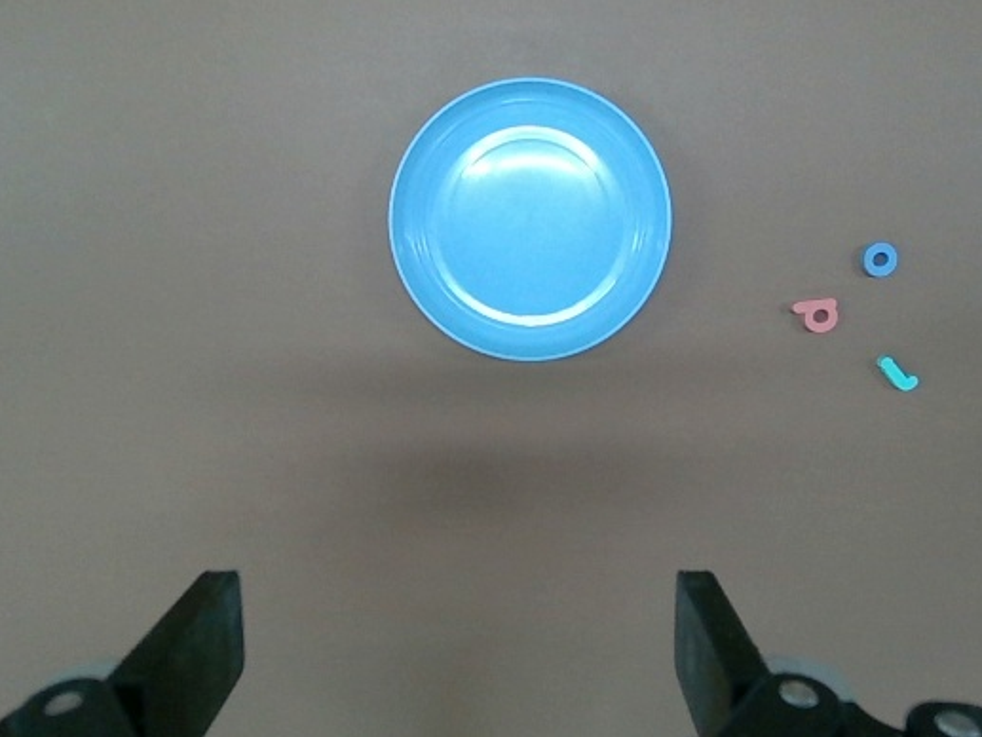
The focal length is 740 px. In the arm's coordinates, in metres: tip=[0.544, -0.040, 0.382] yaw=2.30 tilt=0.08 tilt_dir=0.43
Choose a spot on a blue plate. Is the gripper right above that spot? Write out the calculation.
Blue plate: at (528, 223)
Spot straight below the gripper: (505, 306)
Offset right in the picture ≈ 0.018 m
Offset up in the picture ≈ 0.060 m
Picture right, in the arm's axes = (cos(yaw), sin(yaw)) = (cos(2.30), sin(2.30)) = (-0.666, 0.746)
Picture up, in the arm's axes = (-sin(yaw), cos(yaw)) = (-0.746, -0.666)
Move = offset right · picture right + offset up · picture up = 0.018 · (-0.666, 0.746) + 0.060 · (-0.746, -0.666) = (-0.057, -0.027) m
Goal = tip + move = (0.544, -0.040) + (-0.057, -0.027) = (0.487, -0.067) m
Length of the move = √((-0.057)² + (-0.027)²) = 0.063 m
Lined up (within 0.02 m)? 0.063 ≥ 0.02, so no
